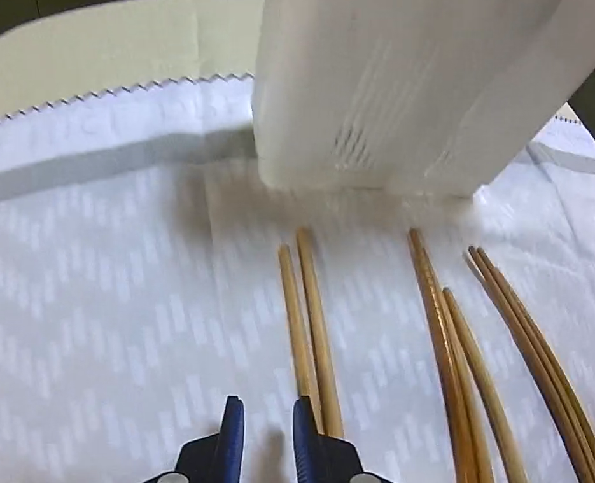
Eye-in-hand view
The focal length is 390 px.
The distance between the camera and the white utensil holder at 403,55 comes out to thirteen centimetres.
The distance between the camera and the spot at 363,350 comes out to sixteen centimetres.
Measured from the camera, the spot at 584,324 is twenty centimetres away.
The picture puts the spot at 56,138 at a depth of nineteen centimetres.
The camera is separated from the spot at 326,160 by eighteen centimetres.
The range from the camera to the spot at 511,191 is twenty-four centimetres.
